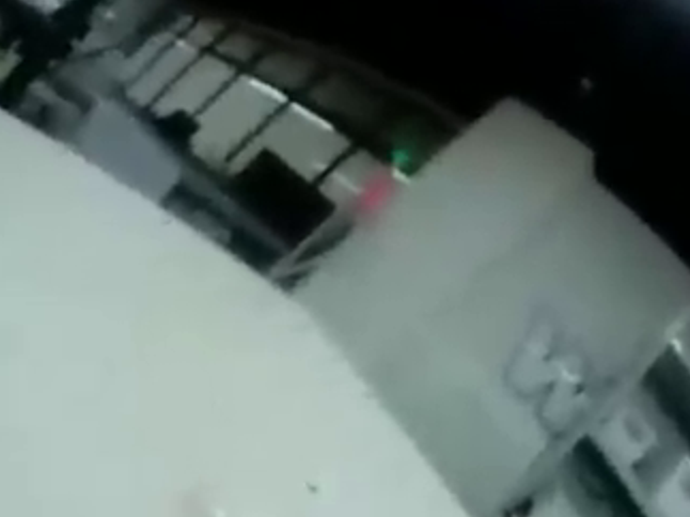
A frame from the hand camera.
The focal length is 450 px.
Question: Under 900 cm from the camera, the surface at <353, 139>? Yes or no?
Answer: yes

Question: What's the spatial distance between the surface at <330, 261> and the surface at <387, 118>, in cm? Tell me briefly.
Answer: My estimate is 161 cm.

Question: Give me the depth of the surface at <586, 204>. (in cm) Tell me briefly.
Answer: Close to 262 cm.

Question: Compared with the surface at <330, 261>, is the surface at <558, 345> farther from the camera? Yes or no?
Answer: no

